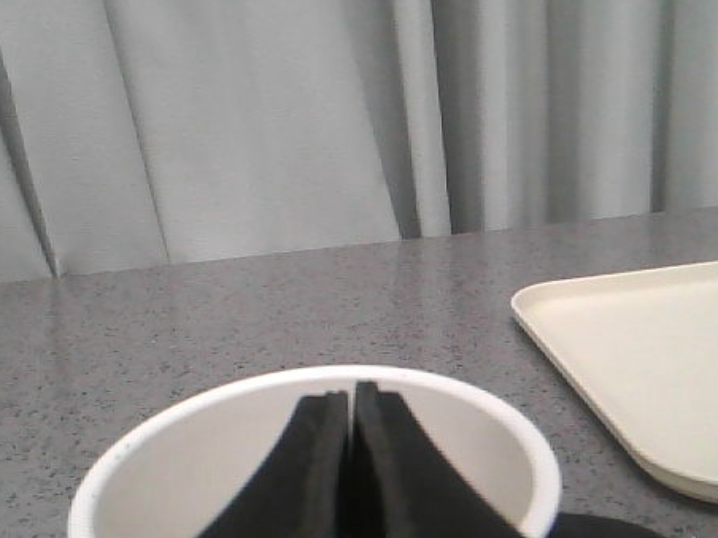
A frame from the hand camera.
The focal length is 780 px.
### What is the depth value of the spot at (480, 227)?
~678 mm.

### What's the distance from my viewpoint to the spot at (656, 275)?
~472 mm.

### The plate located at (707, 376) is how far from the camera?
~364 mm.

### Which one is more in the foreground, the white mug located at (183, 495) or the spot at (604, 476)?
The white mug located at (183, 495).

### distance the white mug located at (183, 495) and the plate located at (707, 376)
~270 mm.

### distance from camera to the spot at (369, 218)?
~642 mm.

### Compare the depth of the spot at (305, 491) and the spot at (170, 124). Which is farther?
The spot at (170, 124).

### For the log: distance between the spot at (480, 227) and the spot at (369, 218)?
~104 mm.

